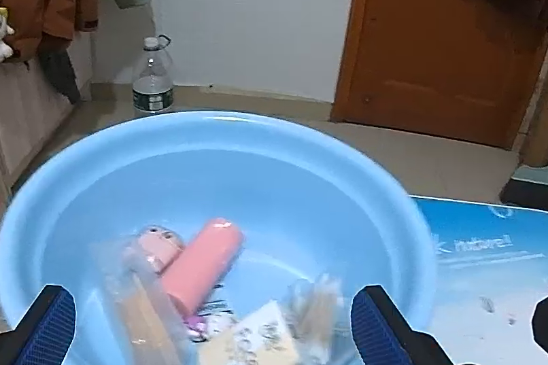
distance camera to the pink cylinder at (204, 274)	29.0 cm
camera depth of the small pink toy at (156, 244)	30.7 cm
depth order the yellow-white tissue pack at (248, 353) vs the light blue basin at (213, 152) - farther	the light blue basin
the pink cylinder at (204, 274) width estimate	3.5 cm
